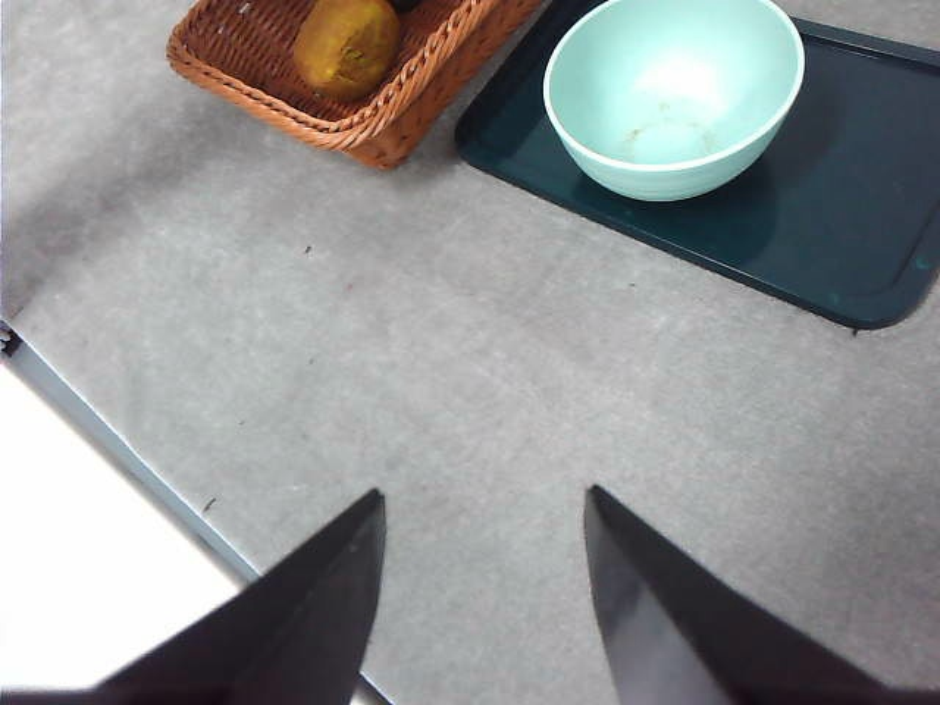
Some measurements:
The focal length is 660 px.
What is the remaining forward travel for the fingers to reach the small brownish-orange fruit at 348,41? Use a full sentence.
Answer: Projected onto the approach axis, the distance from the fingertips to the small brownish-orange fruit at 348,41 comes to 34 centimeters.
Would a move to the left bring the gripper in line with the small brownish-orange fruit at 348,41? True or false?
Answer: True.
on the wrist cam picture how far up or down is the small brownish-orange fruit at 348,41 from where the fingers aim
Use a full sentence.
Answer: To line the gripper up with the small brownish-orange fruit at 348,41 in its own frame, it must move 10 centimeters up.
